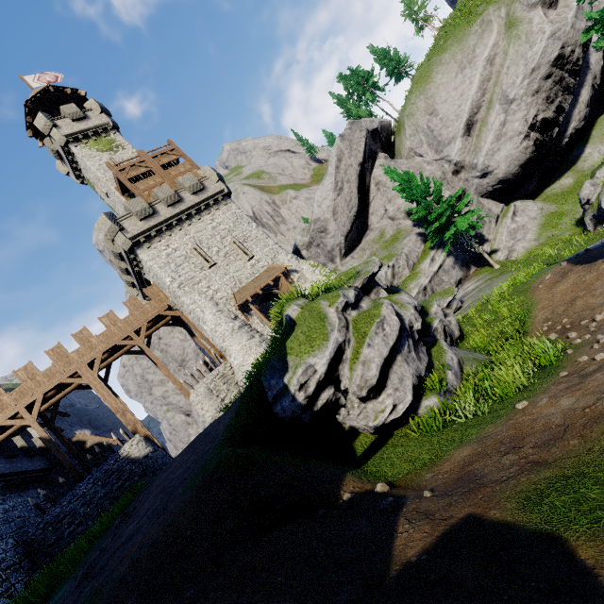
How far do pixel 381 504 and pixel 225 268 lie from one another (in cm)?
2233

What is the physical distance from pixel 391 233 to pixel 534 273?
1715 centimetres

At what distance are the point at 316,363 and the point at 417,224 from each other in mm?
28178

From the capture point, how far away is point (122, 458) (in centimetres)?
1994

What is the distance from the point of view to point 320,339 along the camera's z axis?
9.35 metres

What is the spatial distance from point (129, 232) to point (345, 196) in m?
21.9

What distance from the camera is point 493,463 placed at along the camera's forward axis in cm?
571

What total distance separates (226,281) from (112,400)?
11974 mm

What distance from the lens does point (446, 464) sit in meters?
6.84

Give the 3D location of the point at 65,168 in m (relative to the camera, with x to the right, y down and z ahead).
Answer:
(-26.47, -14.95, 33.81)

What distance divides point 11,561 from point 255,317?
18.7m

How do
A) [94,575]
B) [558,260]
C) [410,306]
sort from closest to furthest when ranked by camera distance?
[94,575] < [410,306] < [558,260]

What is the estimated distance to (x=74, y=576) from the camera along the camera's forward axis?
10266mm

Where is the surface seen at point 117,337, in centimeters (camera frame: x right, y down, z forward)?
(-1447, 278, 2369)

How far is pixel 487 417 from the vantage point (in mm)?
8086

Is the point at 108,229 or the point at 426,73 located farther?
the point at 426,73

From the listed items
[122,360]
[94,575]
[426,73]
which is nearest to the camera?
[94,575]

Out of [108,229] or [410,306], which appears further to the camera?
[108,229]

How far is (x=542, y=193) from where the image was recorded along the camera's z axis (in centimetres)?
3212

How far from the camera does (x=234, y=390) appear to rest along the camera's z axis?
23.7 metres

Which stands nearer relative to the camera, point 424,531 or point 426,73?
point 424,531

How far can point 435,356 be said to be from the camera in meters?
12.1

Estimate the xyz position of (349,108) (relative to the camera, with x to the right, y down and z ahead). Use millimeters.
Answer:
(9341, -38009, 59188)
